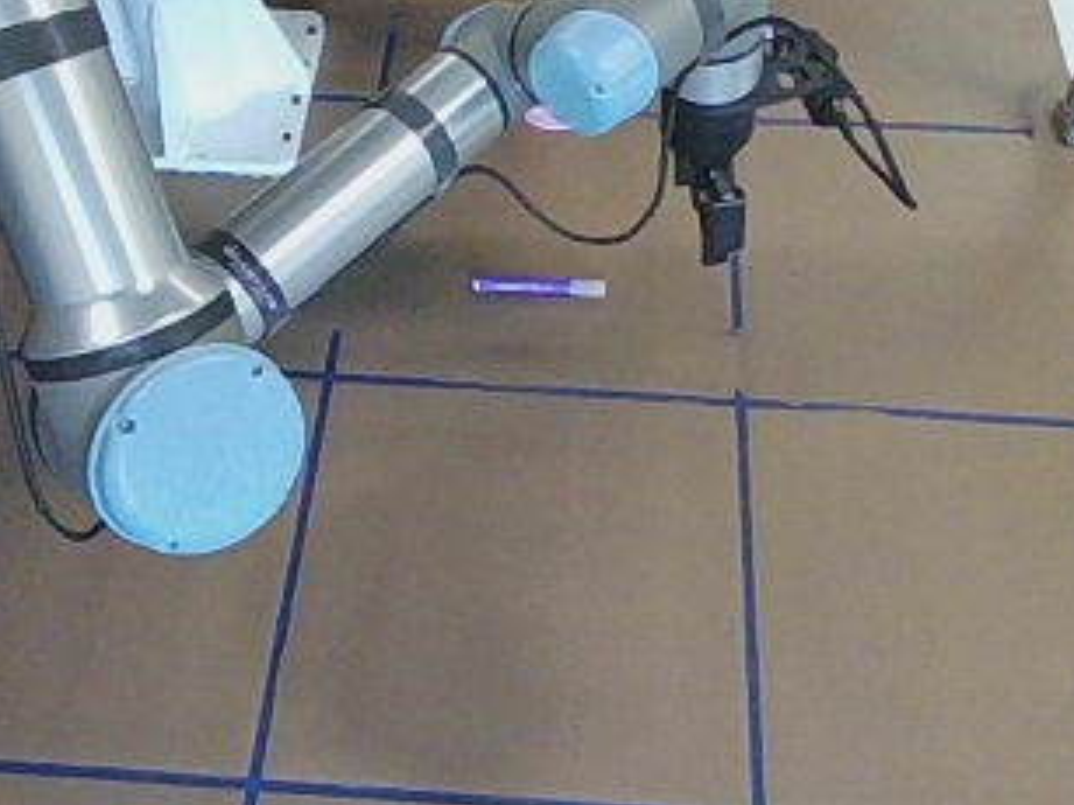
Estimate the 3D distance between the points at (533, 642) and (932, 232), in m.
0.64
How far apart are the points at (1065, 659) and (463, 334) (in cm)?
61.9
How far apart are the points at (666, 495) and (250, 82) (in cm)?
68.3
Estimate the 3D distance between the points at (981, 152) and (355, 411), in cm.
76.3
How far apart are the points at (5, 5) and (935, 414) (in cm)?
91.9
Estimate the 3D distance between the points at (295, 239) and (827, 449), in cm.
58.4
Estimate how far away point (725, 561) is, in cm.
114.0
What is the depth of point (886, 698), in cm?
106.4
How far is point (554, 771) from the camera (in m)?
1.03
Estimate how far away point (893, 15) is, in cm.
157.5
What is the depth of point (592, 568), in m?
1.14
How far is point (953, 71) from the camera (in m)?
1.51
